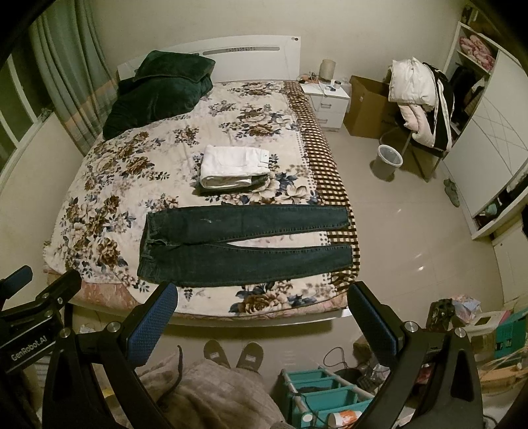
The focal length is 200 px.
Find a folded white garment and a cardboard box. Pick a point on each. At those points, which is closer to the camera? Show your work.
Folded white garment: pixel (232, 166), depth ≈ 82.8 cm
Cardboard box: pixel (366, 109), depth ≈ 153.1 cm
Compare the depths: 82.8 < 153.1
Closer to the camera: folded white garment
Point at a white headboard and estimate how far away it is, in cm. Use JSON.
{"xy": [251, 56], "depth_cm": 137.1}
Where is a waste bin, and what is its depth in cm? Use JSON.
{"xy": [389, 160], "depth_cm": 146.7}
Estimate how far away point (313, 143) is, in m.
1.053
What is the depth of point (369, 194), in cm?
149.7
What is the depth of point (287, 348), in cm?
102.1
